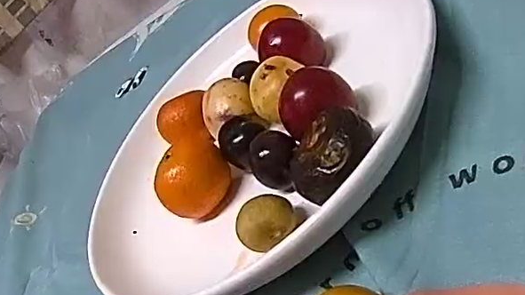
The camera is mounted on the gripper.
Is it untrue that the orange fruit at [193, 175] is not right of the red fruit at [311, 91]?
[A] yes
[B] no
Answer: [B]
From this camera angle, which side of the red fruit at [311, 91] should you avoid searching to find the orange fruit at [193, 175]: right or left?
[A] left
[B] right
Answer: [B]
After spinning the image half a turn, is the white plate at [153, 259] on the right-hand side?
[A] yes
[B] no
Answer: [A]
